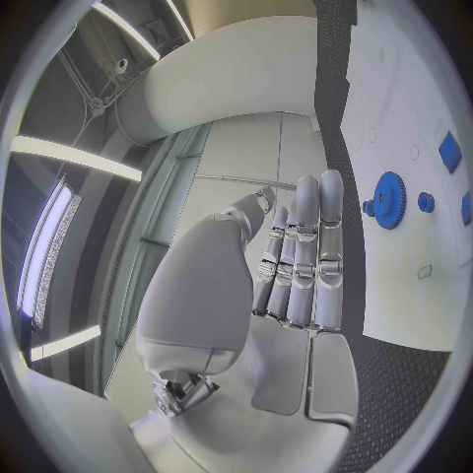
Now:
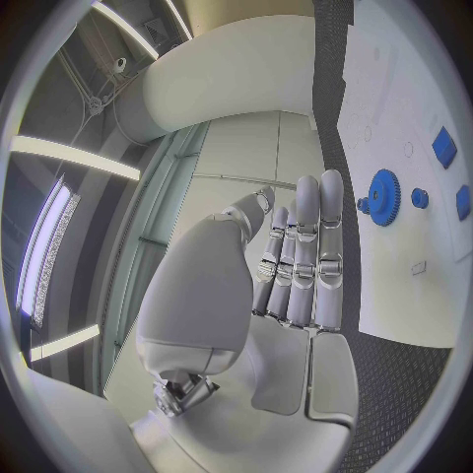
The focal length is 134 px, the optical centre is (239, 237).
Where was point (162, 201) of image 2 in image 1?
[163, 202]
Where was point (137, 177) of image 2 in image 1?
[139, 178]
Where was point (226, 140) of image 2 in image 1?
[227, 141]
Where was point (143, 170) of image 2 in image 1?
[145, 171]
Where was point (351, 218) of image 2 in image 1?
[355, 220]
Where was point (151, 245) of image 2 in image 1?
[152, 246]
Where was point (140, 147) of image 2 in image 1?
[142, 148]
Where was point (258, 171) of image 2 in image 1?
[260, 172]
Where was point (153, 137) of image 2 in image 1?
[154, 138]
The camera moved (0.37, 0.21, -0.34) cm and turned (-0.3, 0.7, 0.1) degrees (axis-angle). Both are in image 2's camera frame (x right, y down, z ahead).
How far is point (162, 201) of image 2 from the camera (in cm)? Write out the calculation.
Match in image 1: (163, 202)
Lens distortion: too large to triangulate
Estimated depth ≈ 162.0 cm
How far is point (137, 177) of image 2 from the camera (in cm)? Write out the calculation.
Match in image 1: (139, 178)
Lens distortion: too large to triangulate
Estimated depth ≈ 117.9 cm
